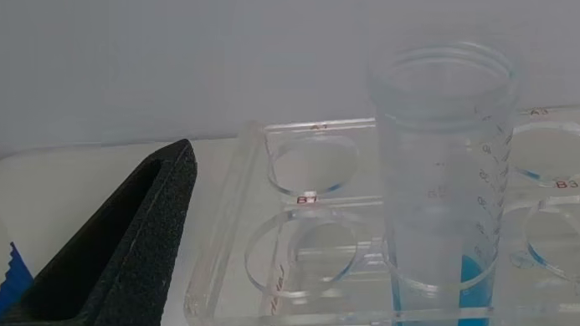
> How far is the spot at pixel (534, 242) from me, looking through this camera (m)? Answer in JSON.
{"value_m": 0.215}
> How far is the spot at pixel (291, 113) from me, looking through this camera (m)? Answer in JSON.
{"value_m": 0.307}
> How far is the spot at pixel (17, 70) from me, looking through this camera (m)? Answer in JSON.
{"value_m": 0.316}
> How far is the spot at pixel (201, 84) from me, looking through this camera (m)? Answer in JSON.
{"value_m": 0.304}
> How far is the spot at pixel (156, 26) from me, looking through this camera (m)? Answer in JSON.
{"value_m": 0.286}
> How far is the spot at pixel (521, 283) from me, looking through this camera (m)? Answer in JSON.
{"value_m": 0.204}
